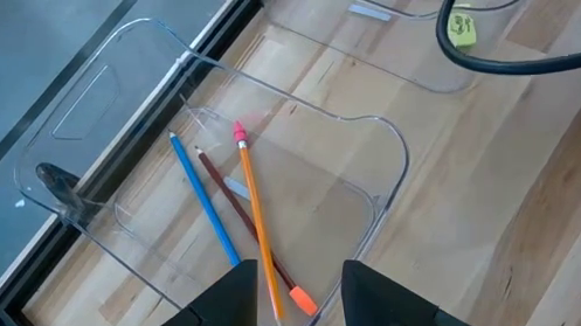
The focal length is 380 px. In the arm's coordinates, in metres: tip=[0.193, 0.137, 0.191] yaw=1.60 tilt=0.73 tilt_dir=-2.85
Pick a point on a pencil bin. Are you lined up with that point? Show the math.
Pencil bin: at (330, 158)
Going straight down, the gripper lands at: (345, 325)
Gap right in the image ≈ -0.003 m
Gap up in the image ≈ 0.146 m
Image right, in the arm's axes = (cos(yaw), sin(yaw)) = (cos(1.60), sin(1.60)) = (-0.029, 1.000)
Image up, in the arm's axes = (-sin(yaw), cos(yaw)) = (-1.000, -0.029)
Move = gap right * image right + gap up * image up = -0.003 * (-0.029, 1.000) + 0.146 * (-1.000, -0.029) = (-0.146, -0.007) m
Target = tip + move = (0.193, 0.137) + (-0.146, -0.007) = (0.047, 0.130) m
Length of the move = sqrt((-0.146)^2 + (-0.007)^2) = 0.146 m
Lined up (within 0.02 m)? 0.146 >= 0.02, so no
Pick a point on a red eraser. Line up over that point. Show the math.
Red eraser: at (239, 130)
Going straight down, the gripper lands at: (345, 325)
Gap right in the image ≈ -0.087 m
Gap up in the image ≈ 0.180 m
Image right, in the arm's axes = (cos(yaw), sin(yaw)) = (cos(1.60), sin(1.60)) = (-0.029, 1.000)
Image up, in the arm's axes = (-sin(yaw), cos(yaw)) = (-1.000, -0.029)
Move = gap right * image right + gap up * image up = -0.087 * (-0.029, 1.000) + 0.180 * (-1.000, -0.029) = (-0.177, -0.092) m
Target = tip + move = (0.193, 0.137) + (-0.177, -0.092) = (0.016, 0.045) m
Length of the move = sqrt((-0.177)^2 + (-0.092)^2) = 0.199 m
Lined up already (within 0.02 m)? 0.199 >= 0.02, so no
